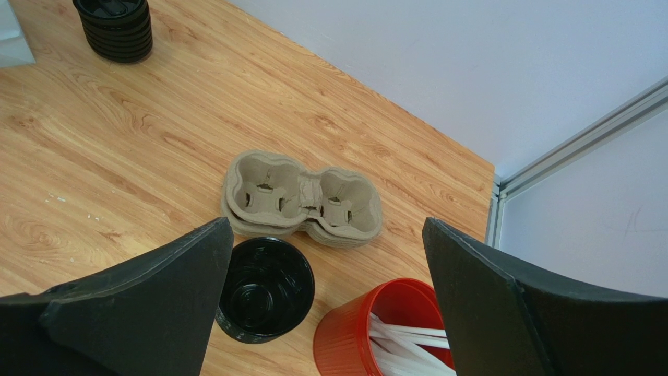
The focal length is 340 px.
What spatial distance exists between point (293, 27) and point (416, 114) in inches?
12.19

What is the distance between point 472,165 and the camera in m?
0.705

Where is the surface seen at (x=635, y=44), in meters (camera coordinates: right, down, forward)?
(0.439, -0.205, 0.480)

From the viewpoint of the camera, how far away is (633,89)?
0.522 meters

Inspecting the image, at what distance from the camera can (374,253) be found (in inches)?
20.59

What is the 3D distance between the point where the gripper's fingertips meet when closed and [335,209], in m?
0.349

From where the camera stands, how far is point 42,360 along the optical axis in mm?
56

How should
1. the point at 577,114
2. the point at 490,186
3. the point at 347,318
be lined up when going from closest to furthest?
the point at 347,318 < the point at 577,114 < the point at 490,186

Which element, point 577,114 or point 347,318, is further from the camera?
point 577,114

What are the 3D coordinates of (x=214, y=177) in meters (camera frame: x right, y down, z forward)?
(-0.168, -0.013, 0.490)

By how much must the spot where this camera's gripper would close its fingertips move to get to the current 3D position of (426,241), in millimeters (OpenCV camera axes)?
(44, 7, 0)

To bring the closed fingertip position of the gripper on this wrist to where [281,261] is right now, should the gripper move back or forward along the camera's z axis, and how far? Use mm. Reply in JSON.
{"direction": "forward", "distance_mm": 191}

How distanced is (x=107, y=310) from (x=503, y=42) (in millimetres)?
635

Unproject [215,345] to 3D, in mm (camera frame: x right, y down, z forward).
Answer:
(-133, 185, 389)

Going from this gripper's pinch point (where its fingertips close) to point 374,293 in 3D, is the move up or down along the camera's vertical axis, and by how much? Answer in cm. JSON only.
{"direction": "down", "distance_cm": 8.6}

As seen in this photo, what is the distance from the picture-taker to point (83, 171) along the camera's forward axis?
431mm

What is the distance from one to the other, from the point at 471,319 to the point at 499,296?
21 mm

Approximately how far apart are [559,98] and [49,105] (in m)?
0.788

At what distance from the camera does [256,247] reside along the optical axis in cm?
32.6

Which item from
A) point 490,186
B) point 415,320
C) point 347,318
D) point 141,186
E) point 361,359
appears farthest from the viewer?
point 490,186

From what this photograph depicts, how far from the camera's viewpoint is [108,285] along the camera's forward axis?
75 mm

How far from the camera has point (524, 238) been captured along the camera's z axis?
0.624 meters

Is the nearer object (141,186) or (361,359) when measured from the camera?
(361,359)

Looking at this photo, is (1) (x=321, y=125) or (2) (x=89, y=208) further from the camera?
(1) (x=321, y=125)

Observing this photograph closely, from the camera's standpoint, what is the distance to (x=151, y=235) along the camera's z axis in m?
0.422

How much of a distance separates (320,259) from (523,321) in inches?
16.69

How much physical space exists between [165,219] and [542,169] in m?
0.678
